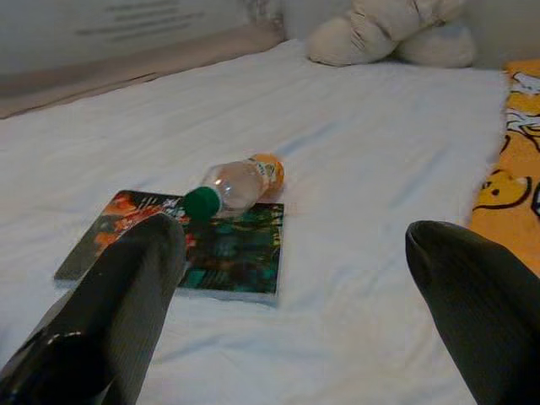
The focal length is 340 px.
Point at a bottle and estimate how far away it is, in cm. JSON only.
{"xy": [231, 187], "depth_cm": 35.0}
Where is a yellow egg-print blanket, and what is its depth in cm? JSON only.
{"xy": [504, 215], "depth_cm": 37.1}
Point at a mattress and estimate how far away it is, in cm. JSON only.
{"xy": [389, 145], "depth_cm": 54.7}
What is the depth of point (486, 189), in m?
0.410
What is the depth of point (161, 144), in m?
0.549
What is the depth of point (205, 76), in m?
0.906
